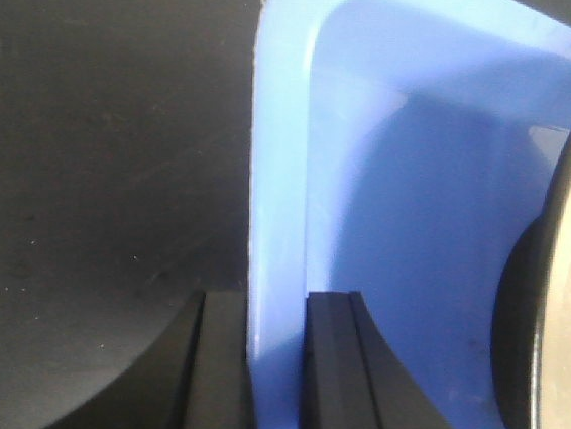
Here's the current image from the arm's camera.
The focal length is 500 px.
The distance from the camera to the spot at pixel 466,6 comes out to 13.3 centimetres.
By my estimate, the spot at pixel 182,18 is 38.8 centimetres from the camera.
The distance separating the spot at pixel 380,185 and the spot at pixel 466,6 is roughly 7.0 centimetres.
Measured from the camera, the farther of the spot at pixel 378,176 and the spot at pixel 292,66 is the spot at pixel 378,176.
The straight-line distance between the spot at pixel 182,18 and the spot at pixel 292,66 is 32.0 centimetres.
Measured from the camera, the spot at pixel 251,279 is 9.8 centimetres away.
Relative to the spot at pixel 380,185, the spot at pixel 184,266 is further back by 16.4 centimetres.
